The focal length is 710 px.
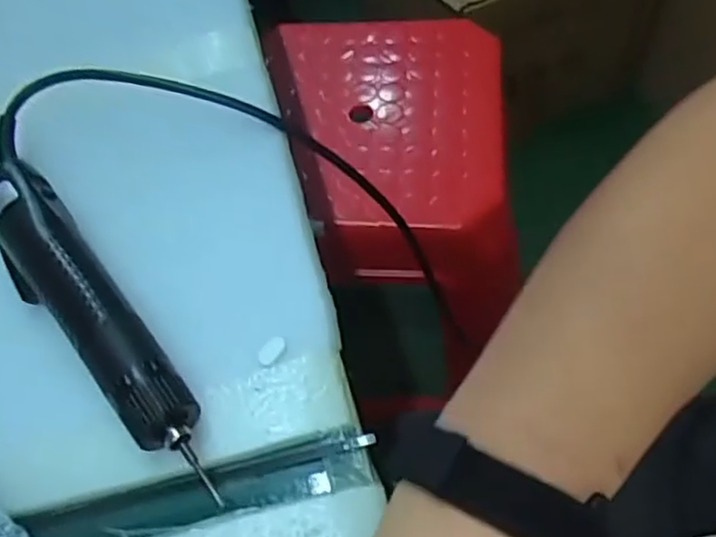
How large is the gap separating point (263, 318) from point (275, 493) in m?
0.095

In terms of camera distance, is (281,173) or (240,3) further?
(240,3)

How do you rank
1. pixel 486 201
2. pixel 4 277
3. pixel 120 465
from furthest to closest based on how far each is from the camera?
1. pixel 486 201
2. pixel 4 277
3. pixel 120 465

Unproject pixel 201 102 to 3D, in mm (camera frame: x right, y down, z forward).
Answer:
(-100, -105, 452)

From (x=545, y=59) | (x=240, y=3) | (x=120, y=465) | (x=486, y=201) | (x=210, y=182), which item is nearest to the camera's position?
(x=120, y=465)

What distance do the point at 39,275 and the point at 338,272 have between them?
37.3 cm

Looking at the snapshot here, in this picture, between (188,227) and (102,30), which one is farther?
(102,30)

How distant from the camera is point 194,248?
42.9 centimetres

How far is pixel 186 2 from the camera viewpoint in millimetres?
522

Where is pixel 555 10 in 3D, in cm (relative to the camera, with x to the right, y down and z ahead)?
(32.4, -42.3, 115.8)

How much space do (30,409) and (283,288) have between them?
0.148 metres

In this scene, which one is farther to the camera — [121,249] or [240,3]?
[240,3]

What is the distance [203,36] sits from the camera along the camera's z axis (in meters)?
0.523

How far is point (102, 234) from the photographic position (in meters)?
0.429

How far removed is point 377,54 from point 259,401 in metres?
0.594

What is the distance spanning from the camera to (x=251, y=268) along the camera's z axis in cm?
42.0

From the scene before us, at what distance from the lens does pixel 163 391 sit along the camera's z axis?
0.340 m

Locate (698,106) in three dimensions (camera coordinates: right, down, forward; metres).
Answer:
(0.145, -0.069, 0.302)

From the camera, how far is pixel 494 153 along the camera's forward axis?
2.501 feet

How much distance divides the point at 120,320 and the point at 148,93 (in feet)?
0.546

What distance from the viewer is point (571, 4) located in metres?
1.162

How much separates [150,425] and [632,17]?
3.674 ft

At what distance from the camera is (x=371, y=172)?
0.723 meters
